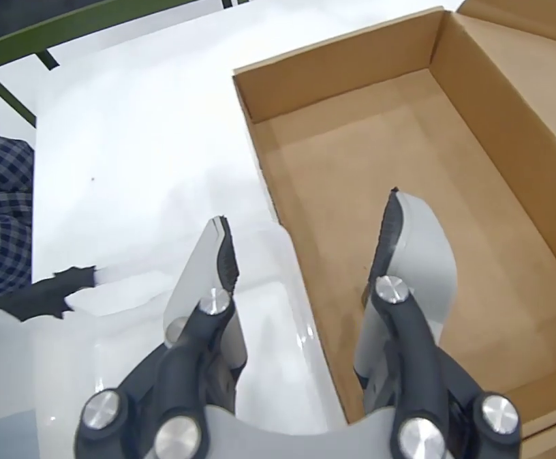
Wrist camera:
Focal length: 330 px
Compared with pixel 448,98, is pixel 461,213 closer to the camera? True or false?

True

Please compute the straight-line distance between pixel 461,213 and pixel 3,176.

64.3 cm

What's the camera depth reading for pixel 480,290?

24.4 cm

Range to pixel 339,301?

26.3 cm

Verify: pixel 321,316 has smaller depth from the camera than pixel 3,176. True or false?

True

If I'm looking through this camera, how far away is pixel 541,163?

22.7 cm

